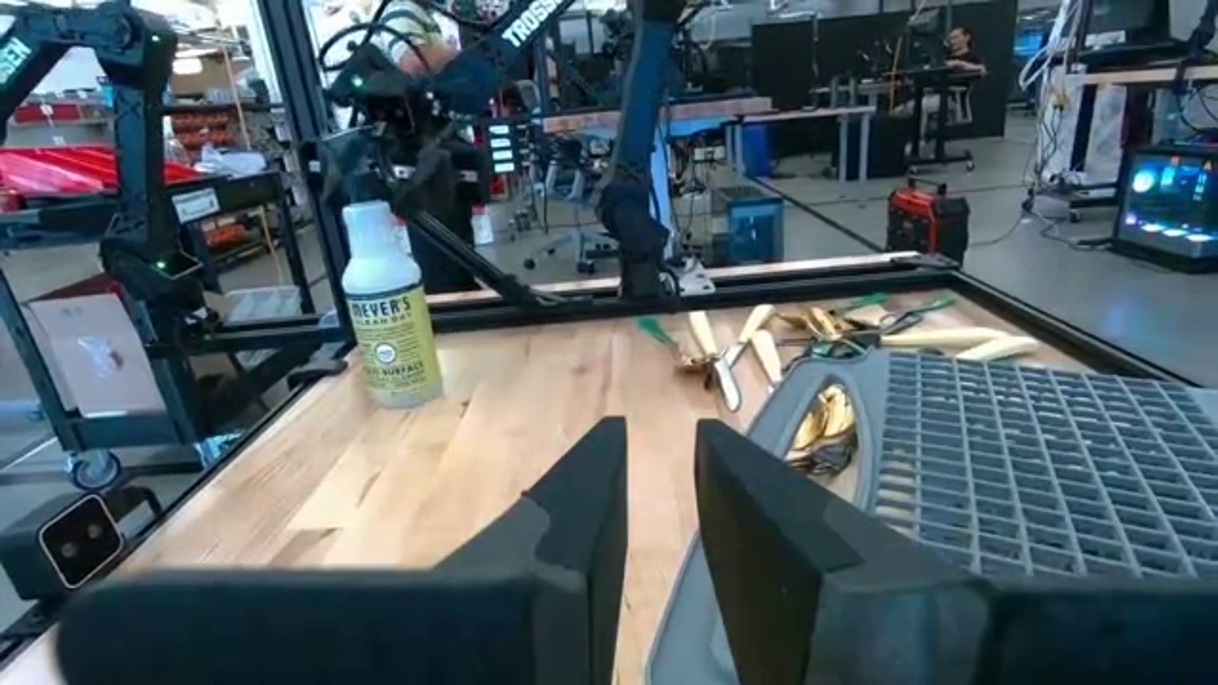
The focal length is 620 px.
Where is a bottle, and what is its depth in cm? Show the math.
Position in the image: (391, 313)
Endpoints: (363, 203), (411, 406)
Size in the image = sqrt((411 - 363)^2 + (406 - 203)^2) = 209 px
Real size ≈ 18.5 cm
Depth = focal length * real size / size in the image = 620 * 18.5 / 209 = 54.9 cm
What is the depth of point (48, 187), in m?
1.499
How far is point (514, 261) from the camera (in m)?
3.713
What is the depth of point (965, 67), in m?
4.657
